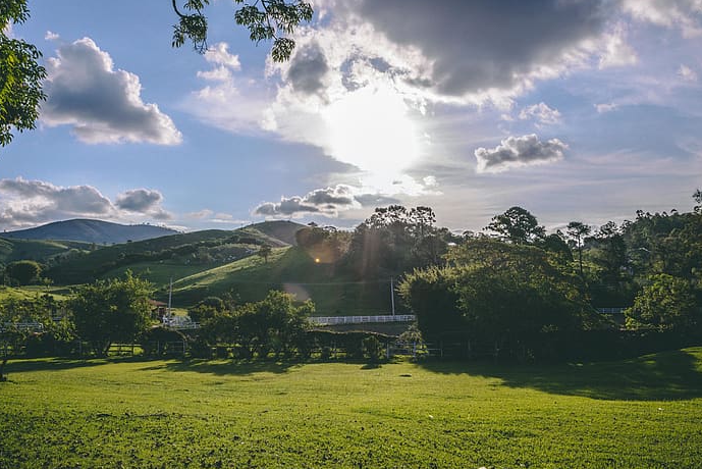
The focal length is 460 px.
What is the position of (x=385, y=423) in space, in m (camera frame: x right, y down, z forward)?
(0.81, 4.48, 11.10)

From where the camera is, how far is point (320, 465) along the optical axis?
798 cm

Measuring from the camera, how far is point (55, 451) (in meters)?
8.58

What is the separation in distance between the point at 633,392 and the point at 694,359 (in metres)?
8.43

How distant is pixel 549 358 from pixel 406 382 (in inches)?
515

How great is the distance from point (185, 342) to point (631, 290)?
71.1 metres

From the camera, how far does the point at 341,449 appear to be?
892 cm

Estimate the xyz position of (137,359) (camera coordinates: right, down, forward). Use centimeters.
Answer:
(-1559, 905, 3324)

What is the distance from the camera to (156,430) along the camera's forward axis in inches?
404

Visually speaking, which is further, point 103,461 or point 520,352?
point 520,352

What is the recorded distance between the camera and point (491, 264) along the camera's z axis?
38.5 metres

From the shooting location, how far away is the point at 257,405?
14217 millimetres

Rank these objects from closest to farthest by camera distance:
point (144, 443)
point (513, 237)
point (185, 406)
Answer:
point (144, 443), point (185, 406), point (513, 237)

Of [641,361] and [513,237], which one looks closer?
[641,361]

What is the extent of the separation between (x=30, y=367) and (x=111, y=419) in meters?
21.5

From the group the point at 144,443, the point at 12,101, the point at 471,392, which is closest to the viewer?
the point at 12,101

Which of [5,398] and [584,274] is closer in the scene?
[5,398]

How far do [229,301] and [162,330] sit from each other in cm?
1850

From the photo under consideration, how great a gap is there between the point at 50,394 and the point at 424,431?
13198 millimetres

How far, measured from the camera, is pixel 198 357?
1356 inches

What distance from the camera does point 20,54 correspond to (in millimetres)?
8022

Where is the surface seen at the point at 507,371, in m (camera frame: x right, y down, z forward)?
(8.66, 7.56, 25.97)

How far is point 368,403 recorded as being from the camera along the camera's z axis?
14.5 metres
